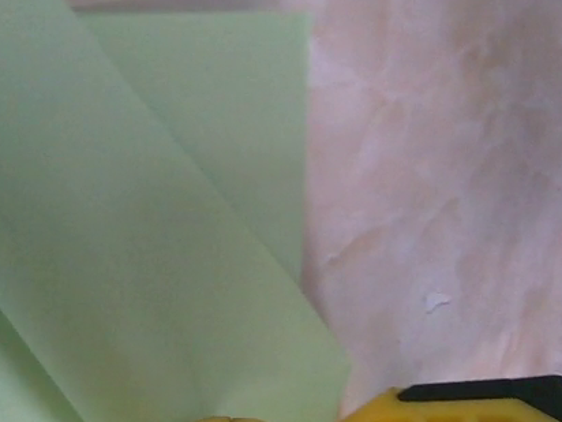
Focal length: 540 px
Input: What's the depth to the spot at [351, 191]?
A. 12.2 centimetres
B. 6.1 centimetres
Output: A
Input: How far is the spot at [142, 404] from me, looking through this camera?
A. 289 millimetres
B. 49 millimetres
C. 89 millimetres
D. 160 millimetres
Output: C
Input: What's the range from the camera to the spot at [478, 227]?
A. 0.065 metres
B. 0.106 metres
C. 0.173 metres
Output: C
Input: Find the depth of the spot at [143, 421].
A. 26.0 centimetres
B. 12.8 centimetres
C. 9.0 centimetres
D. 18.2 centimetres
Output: C
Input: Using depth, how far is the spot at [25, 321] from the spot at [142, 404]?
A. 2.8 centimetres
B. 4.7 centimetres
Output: A
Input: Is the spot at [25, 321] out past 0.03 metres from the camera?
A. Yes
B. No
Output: A
